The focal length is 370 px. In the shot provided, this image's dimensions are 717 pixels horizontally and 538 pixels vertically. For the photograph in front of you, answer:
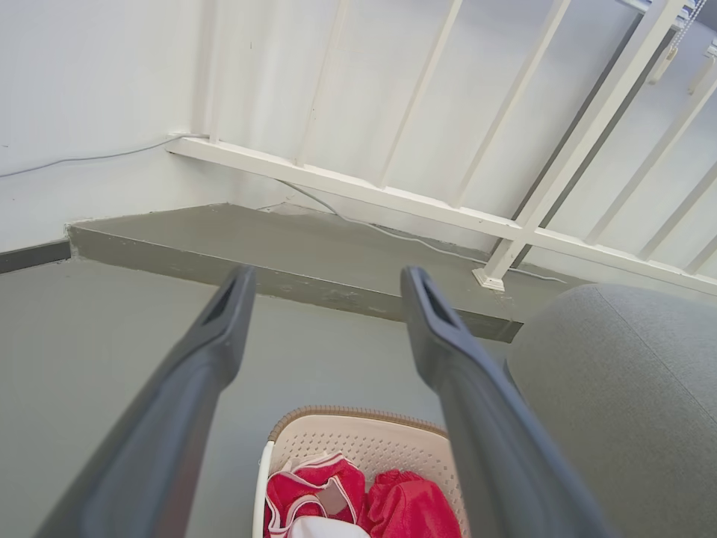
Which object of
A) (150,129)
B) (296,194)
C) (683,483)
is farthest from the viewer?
(296,194)

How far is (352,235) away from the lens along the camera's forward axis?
40.36 inches

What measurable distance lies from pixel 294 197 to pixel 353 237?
0.212 m

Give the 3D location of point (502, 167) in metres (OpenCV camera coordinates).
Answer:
(0.392, -0.282, 1.035)

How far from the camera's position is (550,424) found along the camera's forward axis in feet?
2.032

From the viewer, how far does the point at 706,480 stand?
0.420 meters

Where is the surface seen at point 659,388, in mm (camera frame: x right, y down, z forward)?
(386, 155, 501)

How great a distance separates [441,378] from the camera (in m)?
0.077

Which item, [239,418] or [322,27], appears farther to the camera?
[322,27]

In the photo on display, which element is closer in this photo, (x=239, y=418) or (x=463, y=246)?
(x=239, y=418)

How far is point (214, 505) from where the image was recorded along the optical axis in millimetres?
461

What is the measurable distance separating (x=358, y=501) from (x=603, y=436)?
1.143ft

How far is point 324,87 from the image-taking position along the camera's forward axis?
0.701 m

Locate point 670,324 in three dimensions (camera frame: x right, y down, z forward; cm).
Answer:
(45.6, 8.1, 57.0)

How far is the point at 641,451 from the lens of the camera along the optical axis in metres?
0.485

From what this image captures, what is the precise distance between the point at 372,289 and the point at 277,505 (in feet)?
1.608

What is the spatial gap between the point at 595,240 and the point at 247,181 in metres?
0.937

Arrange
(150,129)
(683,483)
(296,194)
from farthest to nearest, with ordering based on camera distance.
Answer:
(296,194), (150,129), (683,483)

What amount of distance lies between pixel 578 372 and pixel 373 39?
0.789 metres

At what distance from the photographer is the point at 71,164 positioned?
582 mm

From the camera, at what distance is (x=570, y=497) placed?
0.053 meters

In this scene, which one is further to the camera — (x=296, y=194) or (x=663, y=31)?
(x=296, y=194)

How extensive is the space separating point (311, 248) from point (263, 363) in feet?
1.079
